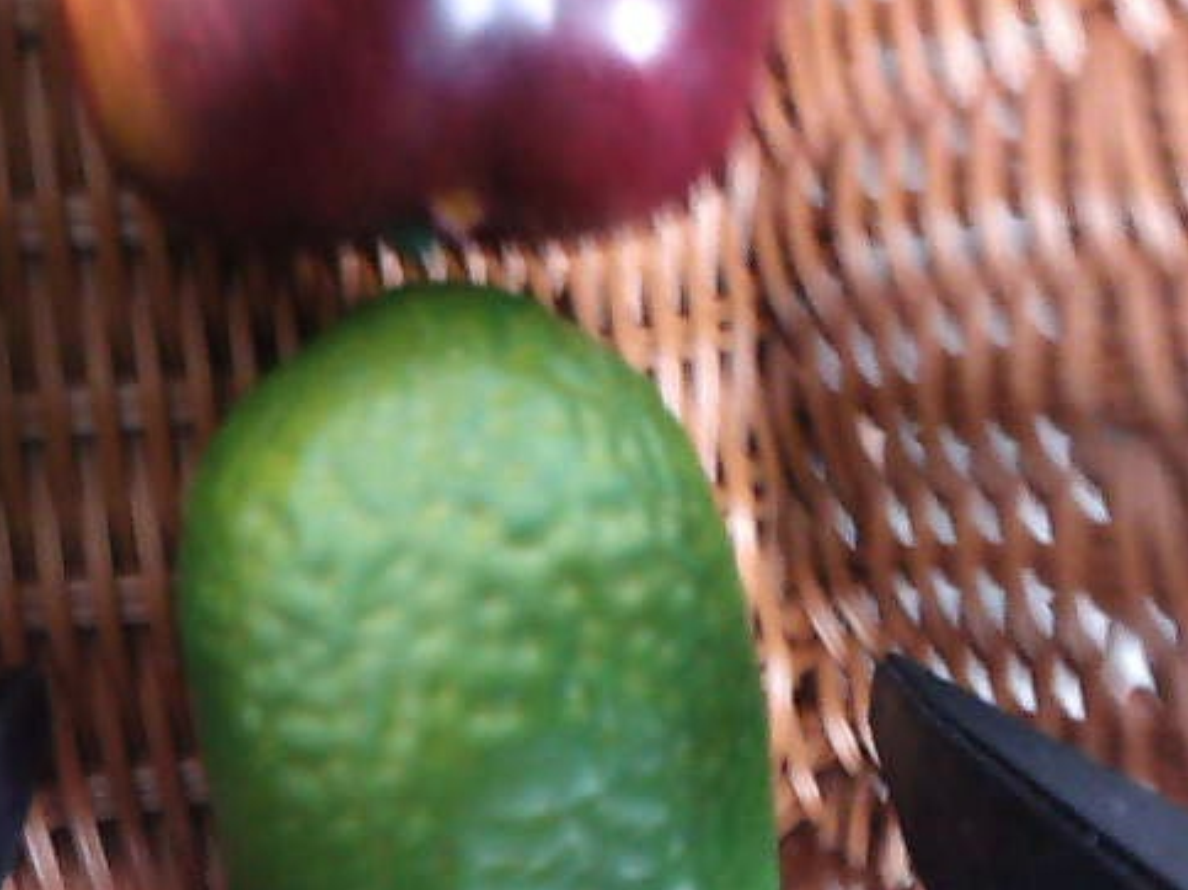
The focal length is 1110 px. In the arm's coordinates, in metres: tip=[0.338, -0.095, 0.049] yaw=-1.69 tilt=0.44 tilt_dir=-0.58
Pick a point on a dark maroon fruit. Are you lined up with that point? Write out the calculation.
Dark maroon fruit: pixel (419, 15)
Going straight down, the gripper lands at: (473, 692)
Offset right in the image: about -0.013 m
Offset up in the image: about 0.059 m
Image right, in the arm's axes = (cos(yaw), sin(yaw)) = (cos(-1.69), sin(-1.69)) = (-0.119, -0.993)
Image up, in the arm's axes = (-sin(yaw), cos(yaw)) = (0.993, -0.119)
Move = offset right * image right + offset up * image up = -0.013 * (-0.119, -0.993) + 0.059 * (0.993, -0.119) = (0.060, 0.006) m
Goal = tip + move = (0.338, -0.095) + (0.060, 0.006) = (0.398, -0.089) m
Length of the move = sqrt(0.060^2 + 0.006^2) = 0.060 m
Lined up (within 0.02 m)? 0.060 >= 0.02, so no
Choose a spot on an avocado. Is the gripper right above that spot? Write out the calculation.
Avocado: pixel (485, 669)
Going straight down, the gripper lands at: (473, 692)
Offset right in the image: about -0.007 m
Offset up in the image: about 0.009 m
Image right, in the arm's axes = (cos(yaw), sin(yaw)) = (cos(-1.69), sin(-1.69)) = (-0.119, -0.993)
Image up, in the arm's axes = (-sin(yaw), cos(yaw)) = (0.993, -0.119)
Move = offset right * image right + offset up * image up = -0.007 * (-0.119, -0.993) + 0.009 * (0.993, -0.119) = (0.010, 0.006) m
Goal = tip + move = (0.338, -0.095) + (0.010, 0.006) = (0.348, -0.089) m
Length of the move = sqrt(0.010^2 + 0.006^2) = 0.012 m
Lined up (within 0.02 m)? 0.012 < 0.02, so yes
